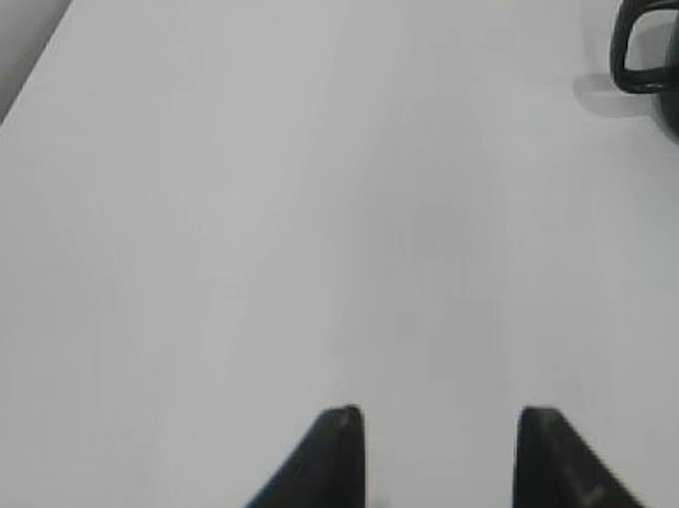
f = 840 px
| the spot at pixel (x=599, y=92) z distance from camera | 42.6 cm. |
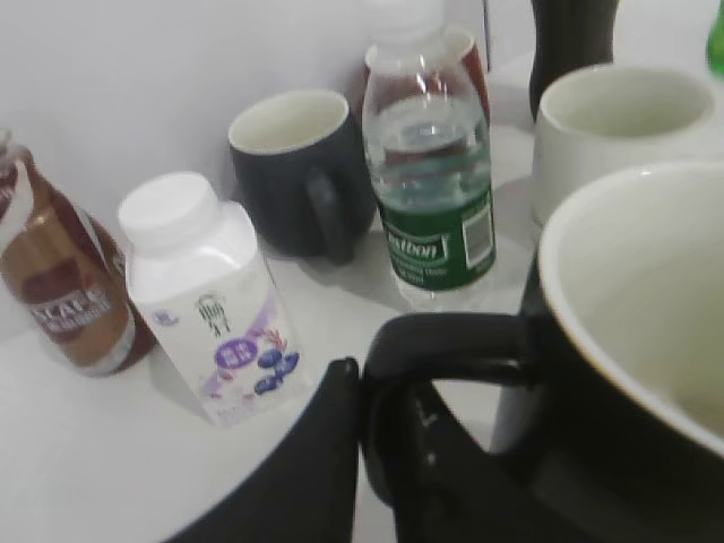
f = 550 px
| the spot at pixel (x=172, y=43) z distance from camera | 35.6 cm. |
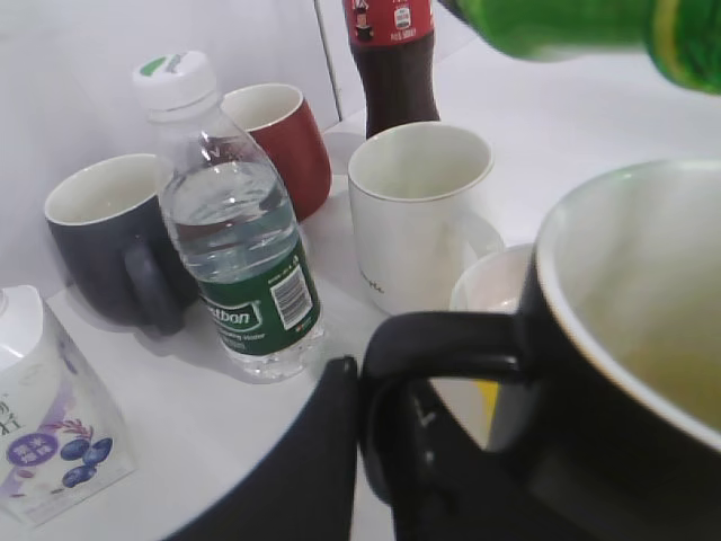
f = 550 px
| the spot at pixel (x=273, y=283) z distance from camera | 26.9 cm. |
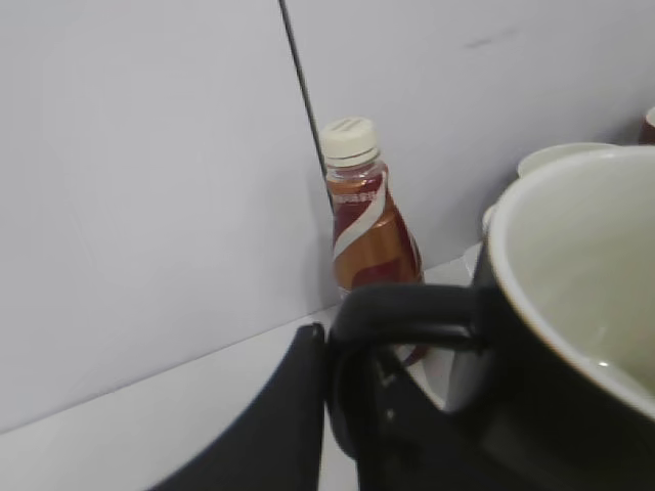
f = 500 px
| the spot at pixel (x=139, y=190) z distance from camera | 32.0 cm. |
